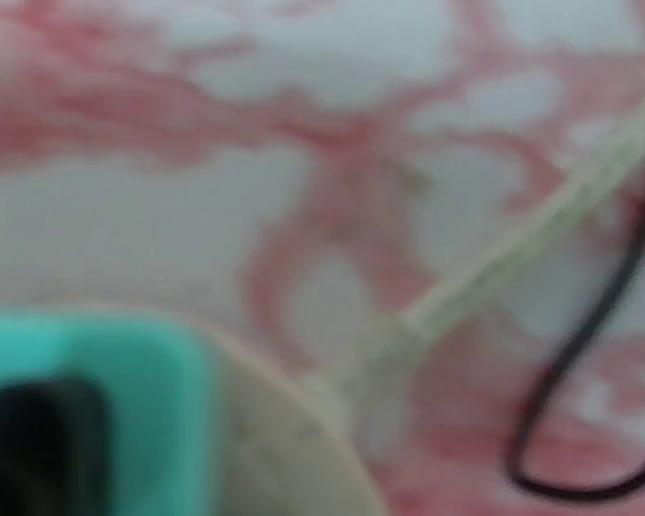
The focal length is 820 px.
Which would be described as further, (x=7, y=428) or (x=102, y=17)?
(x=102, y=17)

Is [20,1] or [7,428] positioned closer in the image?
[7,428]

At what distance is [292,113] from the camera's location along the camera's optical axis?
144mm

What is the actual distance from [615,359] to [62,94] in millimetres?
113

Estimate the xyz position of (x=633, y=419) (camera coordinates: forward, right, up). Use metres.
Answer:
(0.146, 0.061, -0.029)

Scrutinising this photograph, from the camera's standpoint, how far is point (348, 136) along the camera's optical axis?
0.144m

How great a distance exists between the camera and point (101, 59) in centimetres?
14.1

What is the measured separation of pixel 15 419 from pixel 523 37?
0.122m

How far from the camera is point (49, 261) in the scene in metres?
0.139

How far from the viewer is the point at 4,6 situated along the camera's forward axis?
0.460 ft

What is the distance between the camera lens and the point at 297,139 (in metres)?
0.143

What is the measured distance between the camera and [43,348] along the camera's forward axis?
2.75 inches

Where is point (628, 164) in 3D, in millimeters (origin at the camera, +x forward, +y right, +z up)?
(148, 60, 19)

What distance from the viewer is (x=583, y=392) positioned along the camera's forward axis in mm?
146

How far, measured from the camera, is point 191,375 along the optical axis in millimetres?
72

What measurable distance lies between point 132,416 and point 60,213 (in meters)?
0.079

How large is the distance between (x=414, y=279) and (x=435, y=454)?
0.032m

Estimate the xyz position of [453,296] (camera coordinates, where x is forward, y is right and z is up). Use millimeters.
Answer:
(144, 23, -6)

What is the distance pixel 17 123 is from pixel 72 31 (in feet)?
0.066

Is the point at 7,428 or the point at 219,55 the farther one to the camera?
the point at 219,55

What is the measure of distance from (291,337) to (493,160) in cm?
4.9
